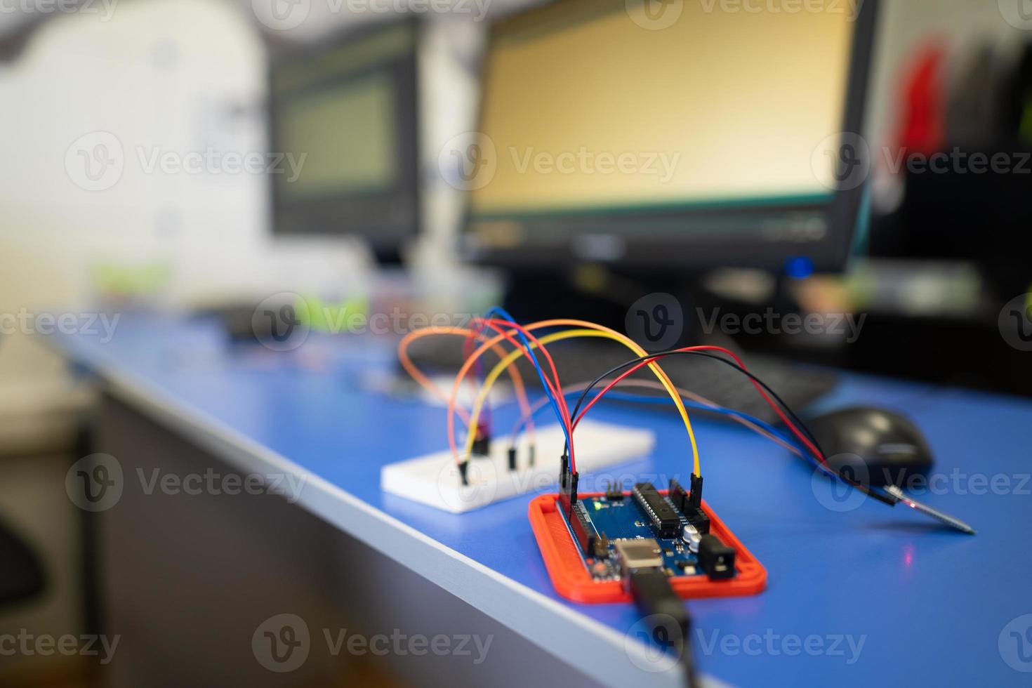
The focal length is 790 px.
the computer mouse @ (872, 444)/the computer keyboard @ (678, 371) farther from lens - The computer keyboard.
